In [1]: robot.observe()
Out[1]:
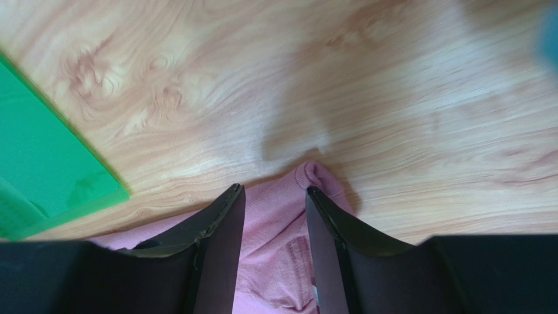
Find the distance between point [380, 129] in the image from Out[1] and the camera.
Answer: approximately 126 millimetres
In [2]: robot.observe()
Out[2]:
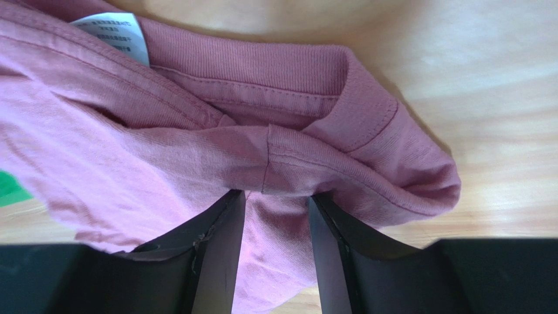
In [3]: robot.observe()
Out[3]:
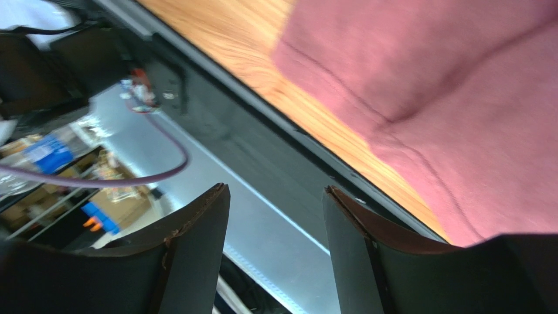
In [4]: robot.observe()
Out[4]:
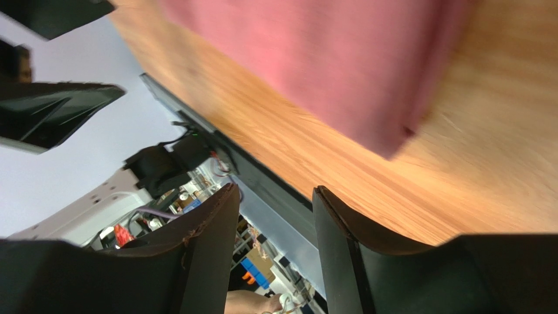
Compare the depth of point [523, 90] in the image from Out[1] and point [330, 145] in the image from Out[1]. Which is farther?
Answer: point [330, 145] in the image from Out[1]
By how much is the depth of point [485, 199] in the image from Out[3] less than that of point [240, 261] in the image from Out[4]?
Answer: 3826 millimetres
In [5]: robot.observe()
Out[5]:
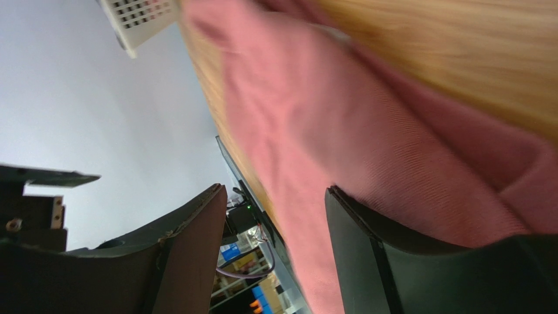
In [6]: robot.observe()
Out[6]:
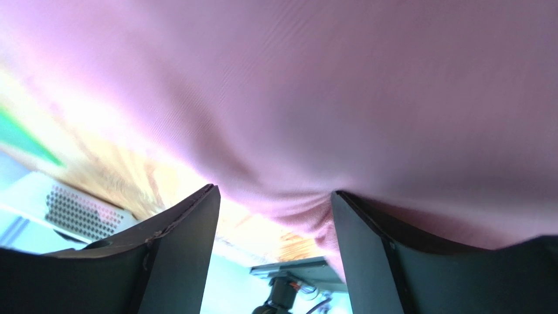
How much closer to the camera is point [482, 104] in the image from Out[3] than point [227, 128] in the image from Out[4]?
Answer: 273 millimetres
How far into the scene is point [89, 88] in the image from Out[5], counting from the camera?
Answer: approximately 673 millimetres
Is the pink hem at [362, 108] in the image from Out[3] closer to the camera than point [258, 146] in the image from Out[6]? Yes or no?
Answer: no
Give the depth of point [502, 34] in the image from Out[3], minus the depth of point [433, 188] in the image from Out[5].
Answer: 23 millimetres
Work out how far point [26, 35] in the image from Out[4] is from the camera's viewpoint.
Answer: approximately 549 millimetres
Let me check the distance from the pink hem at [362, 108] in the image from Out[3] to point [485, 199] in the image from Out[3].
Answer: approximately 89 millimetres
